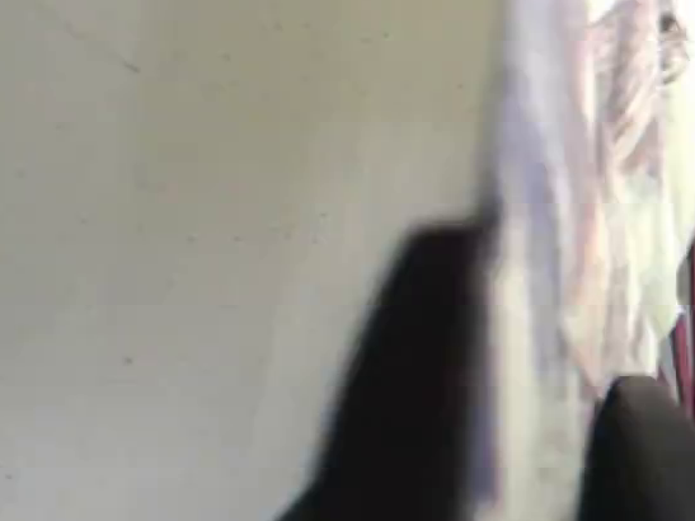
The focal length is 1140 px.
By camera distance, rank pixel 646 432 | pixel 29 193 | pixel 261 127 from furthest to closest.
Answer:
pixel 261 127
pixel 29 193
pixel 646 432

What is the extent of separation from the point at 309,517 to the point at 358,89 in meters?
0.143

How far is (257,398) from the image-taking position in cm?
21.0

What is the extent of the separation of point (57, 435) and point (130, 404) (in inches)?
0.52

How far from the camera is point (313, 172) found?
216 millimetres

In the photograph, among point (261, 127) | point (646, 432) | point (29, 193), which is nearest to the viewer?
point (646, 432)

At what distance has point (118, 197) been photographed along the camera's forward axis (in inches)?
7.00

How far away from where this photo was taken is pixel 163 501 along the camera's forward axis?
0.636 ft

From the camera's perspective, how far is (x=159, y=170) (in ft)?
0.605

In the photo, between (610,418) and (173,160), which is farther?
(173,160)

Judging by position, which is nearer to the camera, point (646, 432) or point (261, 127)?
point (646, 432)

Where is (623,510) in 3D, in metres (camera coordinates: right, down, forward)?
(0.022, 0.020, 0.090)

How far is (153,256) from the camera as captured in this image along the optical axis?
0.607ft

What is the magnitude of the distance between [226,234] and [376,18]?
2.26 inches

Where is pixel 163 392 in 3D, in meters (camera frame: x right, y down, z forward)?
(-0.029, 0.021, 0.190)

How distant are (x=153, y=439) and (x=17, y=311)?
0.036m

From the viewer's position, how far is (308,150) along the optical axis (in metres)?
0.214

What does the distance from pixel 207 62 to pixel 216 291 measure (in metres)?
0.038

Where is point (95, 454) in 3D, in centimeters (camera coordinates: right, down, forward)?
(-3.7, 2.9, 18.2)

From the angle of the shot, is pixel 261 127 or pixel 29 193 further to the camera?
pixel 261 127

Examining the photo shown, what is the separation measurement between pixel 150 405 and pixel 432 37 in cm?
10.1

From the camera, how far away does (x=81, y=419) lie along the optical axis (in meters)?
0.178

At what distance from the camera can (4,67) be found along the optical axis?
160 millimetres
